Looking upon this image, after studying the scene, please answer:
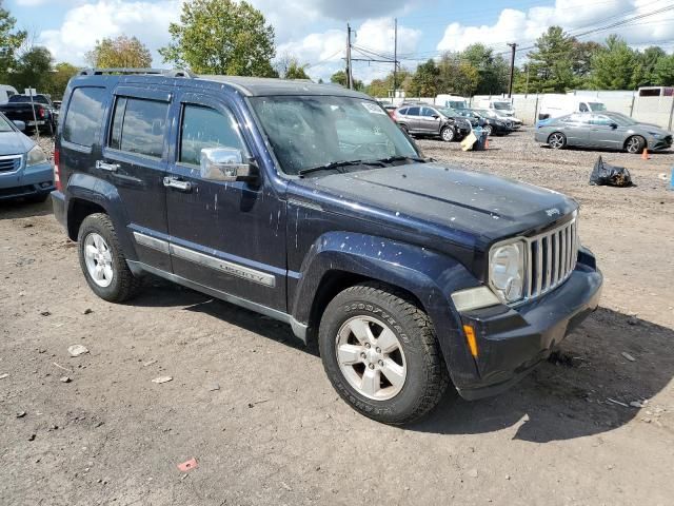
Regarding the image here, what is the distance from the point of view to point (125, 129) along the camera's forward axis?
4645 mm

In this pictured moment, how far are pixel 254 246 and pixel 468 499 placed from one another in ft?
6.57

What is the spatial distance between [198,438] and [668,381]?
3.15 m

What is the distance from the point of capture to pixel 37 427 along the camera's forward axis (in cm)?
331

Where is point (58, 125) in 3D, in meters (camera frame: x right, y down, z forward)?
(-2.67, -1.22, 5.36)

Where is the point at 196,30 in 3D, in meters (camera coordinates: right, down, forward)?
(-10.19, -16.15, 40.53)

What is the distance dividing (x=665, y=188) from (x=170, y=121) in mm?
11097

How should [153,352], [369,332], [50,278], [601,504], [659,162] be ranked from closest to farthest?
1. [601,504]
2. [369,332]
3. [153,352]
4. [50,278]
5. [659,162]

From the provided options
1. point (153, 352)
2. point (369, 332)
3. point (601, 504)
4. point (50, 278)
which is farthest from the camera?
point (50, 278)

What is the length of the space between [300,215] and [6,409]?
7.23 ft

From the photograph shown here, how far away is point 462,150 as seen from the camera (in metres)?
20.7

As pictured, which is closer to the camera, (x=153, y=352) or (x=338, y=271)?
(x=338, y=271)

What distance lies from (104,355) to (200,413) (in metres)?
1.21

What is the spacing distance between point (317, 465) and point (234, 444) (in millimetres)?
511

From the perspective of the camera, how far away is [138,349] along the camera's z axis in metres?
4.33

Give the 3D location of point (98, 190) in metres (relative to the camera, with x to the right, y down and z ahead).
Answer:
(-2.06, -0.54, 4.82)

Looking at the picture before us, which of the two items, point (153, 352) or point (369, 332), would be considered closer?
point (369, 332)

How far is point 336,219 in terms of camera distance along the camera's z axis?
3275 millimetres

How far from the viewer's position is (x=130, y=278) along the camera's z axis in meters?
5.01

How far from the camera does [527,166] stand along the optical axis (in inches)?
615

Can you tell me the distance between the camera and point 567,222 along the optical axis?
3488 millimetres

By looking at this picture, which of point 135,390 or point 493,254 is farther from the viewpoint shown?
point 135,390

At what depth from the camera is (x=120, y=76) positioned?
4.90 m
